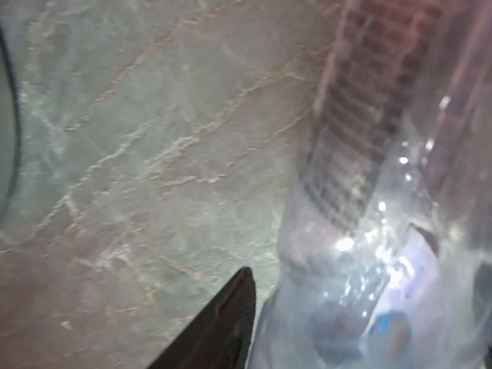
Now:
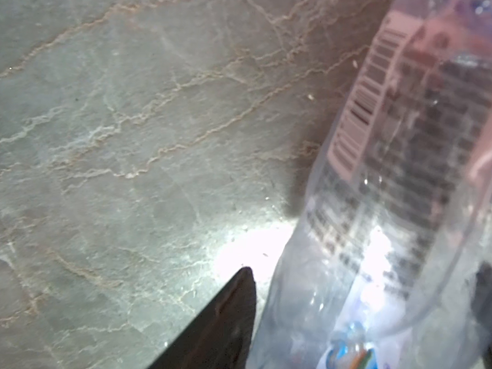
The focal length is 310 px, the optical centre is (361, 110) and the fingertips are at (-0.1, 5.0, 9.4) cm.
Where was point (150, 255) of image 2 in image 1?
[237, 253]
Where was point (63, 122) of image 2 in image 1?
[152, 136]
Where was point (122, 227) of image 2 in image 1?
[210, 228]
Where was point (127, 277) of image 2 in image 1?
[220, 273]
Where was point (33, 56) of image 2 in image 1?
[120, 79]
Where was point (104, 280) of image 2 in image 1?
[202, 276]
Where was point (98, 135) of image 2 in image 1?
[180, 145]
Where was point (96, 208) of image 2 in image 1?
[188, 212]
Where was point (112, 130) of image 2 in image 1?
[192, 140]
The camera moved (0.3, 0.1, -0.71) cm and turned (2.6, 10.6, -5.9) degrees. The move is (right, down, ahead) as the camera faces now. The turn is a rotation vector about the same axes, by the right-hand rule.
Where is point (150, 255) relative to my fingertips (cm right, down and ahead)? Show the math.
In image 1: (237, 253)
Lens distortion: small, but non-square pixels can throw off triangulation
Depth ≈ 12.0 cm
Right of the camera ≈ -8.2 cm
Down from the camera ≈ 5.3 cm
From the fingertips = (right, down, depth) - fingertips = (-8.2, 5.3, 12.0) - (-0.1, 5.0, 9.4) = (-8.1, 0.3, 2.6) cm
If I closed now, would that point be between the fingertips? no
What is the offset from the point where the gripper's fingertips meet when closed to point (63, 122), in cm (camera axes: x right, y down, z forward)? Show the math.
In image 1: (152, 136)
Lens distortion: small, but non-square pixels can throw off triangulation
Depth ≈ 10.9 cm
Right of the camera = (x - centre x) * depth / focal length = (63 - 361) * 10.9 / 310 = -10.5 cm
Down from the camera = (y - centre y) * depth / focal length = (122 - 110) * 10.9 / 310 = 0.4 cm
From the fingertips = (right, down, depth) - fingertips = (-10.5, 0.4, 10.9) - (-0.1, 5.0, 9.4) = (-10.4, -4.6, 1.5) cm
If I closed now, would that point be between the fingertips? no
